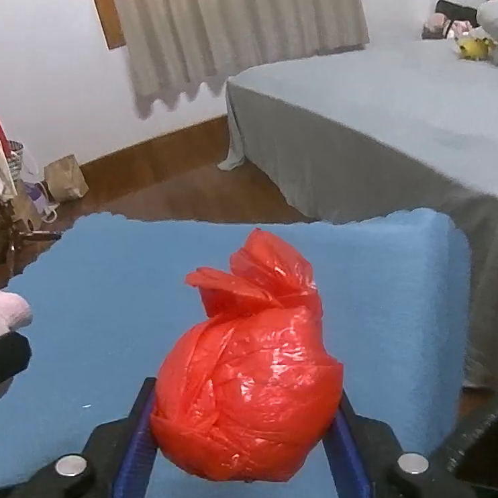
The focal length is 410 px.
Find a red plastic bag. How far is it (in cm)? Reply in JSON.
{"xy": [249, 384], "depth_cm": 10.5}
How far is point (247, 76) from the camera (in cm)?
176.6
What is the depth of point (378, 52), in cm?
182.7
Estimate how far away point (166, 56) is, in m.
2.09
